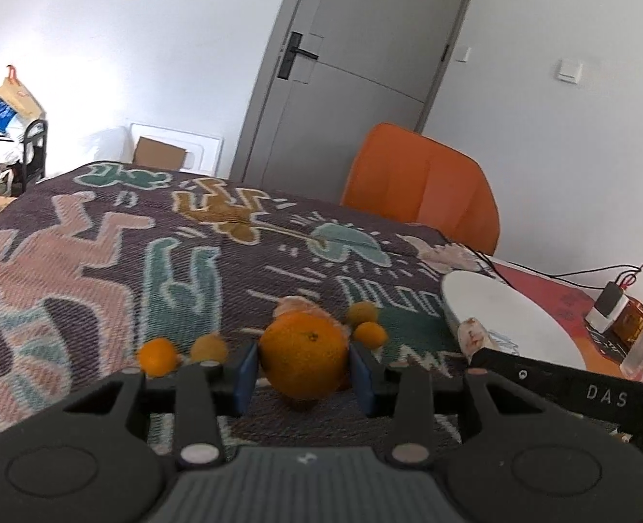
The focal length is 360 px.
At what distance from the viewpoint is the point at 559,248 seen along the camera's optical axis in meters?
0.955

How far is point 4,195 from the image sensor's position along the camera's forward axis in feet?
3.472

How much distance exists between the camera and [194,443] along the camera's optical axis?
0.061 meters

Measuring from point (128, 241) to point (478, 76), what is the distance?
1.638 m

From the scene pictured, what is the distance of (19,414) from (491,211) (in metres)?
1.029

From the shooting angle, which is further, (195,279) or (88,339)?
(195,279)

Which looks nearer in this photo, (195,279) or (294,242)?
(195,279)

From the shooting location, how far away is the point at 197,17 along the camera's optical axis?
128.0 cm

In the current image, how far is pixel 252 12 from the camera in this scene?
52.24 inches

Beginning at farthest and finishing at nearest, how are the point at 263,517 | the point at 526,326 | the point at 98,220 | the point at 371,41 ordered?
the point at 371,41 → the point at 526,326 → the point at 98,220 → the point at 263,517

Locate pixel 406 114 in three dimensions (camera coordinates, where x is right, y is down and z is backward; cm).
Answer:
(45.0, -76.6, -174.1)

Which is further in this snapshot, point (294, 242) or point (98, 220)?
point (294, 242)

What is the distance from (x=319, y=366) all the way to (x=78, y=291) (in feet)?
0.668

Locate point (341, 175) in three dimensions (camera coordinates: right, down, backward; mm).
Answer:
(107, -449, -1839)

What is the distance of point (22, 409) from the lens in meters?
0.133

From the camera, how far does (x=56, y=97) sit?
126.6cm

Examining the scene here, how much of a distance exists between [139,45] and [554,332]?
5.906 ft

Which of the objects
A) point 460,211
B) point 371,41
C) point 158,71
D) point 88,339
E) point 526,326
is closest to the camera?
point 88,339

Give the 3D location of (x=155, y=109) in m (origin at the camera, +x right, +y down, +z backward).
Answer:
(-0.775, -0.719, -1.455)

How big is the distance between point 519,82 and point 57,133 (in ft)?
6.948

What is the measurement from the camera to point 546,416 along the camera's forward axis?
64mm

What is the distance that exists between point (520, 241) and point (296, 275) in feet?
3.458

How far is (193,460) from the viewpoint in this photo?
56 millimetres
